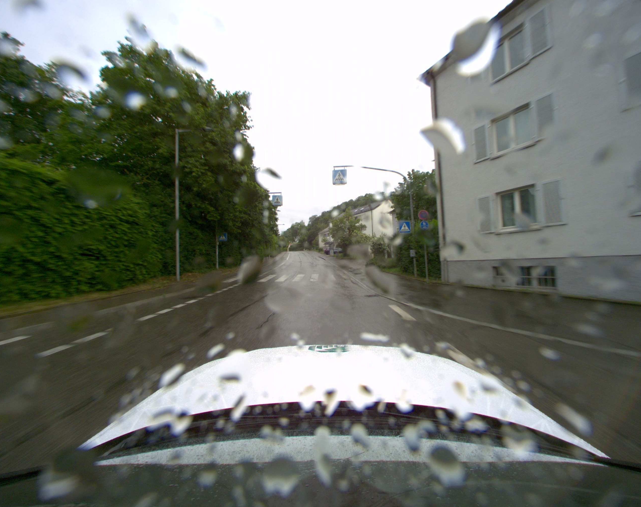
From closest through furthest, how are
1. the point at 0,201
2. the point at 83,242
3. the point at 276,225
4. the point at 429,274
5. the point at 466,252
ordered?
the point at 0,201
the point at 83,242
the point at 466,252
the point at 429,274
the point at 276,225

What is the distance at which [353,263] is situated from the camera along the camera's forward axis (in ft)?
85.9

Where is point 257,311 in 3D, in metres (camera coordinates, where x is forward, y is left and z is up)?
(6.51, 1.65, -1.50)

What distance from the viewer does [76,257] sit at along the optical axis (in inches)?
311

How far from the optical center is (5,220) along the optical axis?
6440mm

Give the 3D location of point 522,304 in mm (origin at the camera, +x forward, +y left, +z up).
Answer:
(6394, -5371, -1335)

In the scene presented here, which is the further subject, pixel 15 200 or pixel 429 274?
pixel 429 274

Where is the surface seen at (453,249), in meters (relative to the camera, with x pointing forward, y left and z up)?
(10.26, -5.64, 0.16)

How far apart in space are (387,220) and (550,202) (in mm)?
50959

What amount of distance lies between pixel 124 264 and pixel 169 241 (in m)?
3.57

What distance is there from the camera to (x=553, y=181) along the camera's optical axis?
24.5ft

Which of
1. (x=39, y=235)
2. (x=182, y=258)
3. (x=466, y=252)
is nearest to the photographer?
(x=39, y=235)

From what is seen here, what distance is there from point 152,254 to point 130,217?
2.02m

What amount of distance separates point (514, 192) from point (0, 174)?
15.1 m

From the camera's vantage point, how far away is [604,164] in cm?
655

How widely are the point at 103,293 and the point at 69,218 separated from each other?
103 inches

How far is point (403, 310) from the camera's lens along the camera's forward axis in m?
6.43

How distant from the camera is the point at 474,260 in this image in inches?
376

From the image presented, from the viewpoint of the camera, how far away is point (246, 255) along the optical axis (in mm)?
24426

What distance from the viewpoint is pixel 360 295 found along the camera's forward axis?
8613 millimetres

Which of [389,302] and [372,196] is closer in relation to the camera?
[389,302]

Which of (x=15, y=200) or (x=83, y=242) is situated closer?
(x=15, y=200)

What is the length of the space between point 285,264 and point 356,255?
16534mm
